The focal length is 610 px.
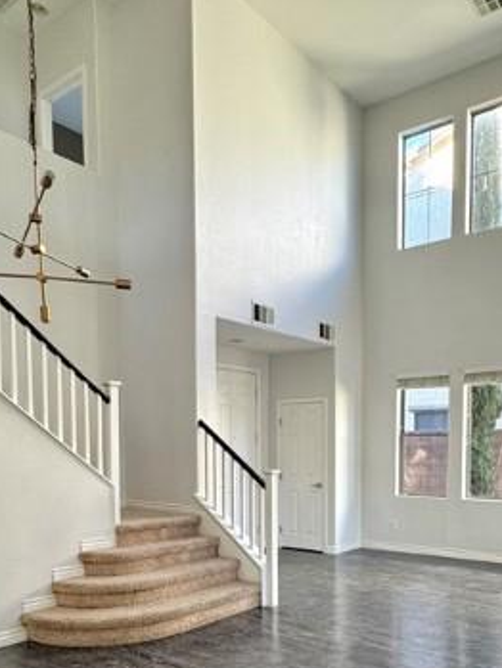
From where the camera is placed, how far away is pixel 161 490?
6.02 metres

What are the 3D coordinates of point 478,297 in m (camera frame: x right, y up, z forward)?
(2.80, 0.38, 7.60)

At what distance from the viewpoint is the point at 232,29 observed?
7.14m

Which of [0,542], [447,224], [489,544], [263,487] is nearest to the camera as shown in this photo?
[0,542]

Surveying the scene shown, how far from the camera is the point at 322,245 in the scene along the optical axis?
8082 mm

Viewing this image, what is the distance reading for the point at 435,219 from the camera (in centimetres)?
831

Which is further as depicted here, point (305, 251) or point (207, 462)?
point (305, 251)

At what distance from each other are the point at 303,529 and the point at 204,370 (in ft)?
10.5

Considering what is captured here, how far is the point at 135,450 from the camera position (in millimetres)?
6347

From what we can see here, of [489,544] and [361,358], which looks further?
[361,358]

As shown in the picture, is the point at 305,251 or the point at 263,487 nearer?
the point at 263,487

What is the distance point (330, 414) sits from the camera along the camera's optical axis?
799cm

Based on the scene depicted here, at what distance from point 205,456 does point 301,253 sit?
9.72 feet

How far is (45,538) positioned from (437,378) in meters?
5.21

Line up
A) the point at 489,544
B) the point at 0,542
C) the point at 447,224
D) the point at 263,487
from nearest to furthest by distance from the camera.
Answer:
the point at 0,542 → the point at 263,487 → the point at 489,544 → the point at 447,224

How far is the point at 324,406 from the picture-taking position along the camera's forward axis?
8.07 metres

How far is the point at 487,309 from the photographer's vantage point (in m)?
7.48

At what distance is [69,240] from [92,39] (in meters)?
2.15

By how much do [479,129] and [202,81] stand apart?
11.6 ft

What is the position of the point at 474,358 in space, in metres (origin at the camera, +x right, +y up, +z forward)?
(2.77, -0.35, 7.47)

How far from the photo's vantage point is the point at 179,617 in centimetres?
442

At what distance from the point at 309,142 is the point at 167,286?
2.90m

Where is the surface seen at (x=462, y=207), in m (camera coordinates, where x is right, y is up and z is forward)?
(2.66, 1.46, 7.98)
